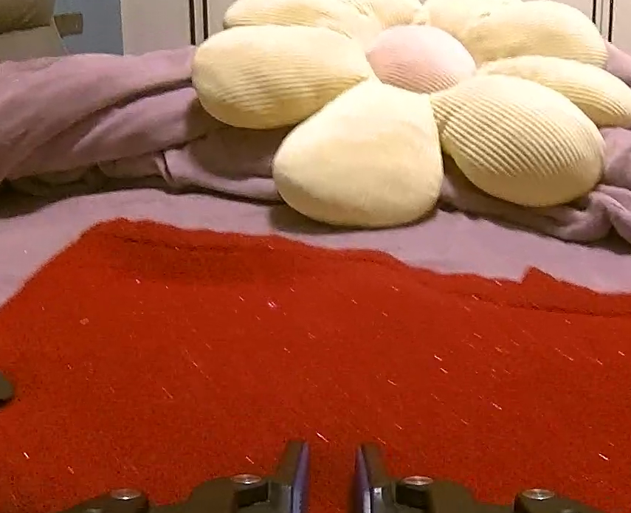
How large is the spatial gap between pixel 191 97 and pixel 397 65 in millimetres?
247

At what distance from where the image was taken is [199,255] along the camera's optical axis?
323 millimetres

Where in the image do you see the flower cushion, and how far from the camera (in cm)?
(409, 100), 55.3 cm

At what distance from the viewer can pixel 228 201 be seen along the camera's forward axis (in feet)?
1.899

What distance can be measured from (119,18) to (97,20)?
138mm

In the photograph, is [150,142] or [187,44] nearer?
[150,142]

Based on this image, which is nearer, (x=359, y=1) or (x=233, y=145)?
(x=233, y=145)

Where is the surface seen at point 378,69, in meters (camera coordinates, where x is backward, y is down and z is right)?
(-0.613, -0.220, 0.072)

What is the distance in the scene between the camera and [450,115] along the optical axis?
0.532m

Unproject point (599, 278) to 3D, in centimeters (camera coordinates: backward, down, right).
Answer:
(-38.7, 1.2, 22.0)

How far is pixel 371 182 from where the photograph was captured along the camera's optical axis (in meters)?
0.488

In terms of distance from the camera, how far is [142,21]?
2.238 meters

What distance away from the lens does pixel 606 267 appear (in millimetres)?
403

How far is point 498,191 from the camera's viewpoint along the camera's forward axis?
1.612 feet

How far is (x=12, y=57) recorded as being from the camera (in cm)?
146.3

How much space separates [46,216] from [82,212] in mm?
47

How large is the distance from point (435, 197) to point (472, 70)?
226 millimetres

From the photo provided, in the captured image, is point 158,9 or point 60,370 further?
point 158,9
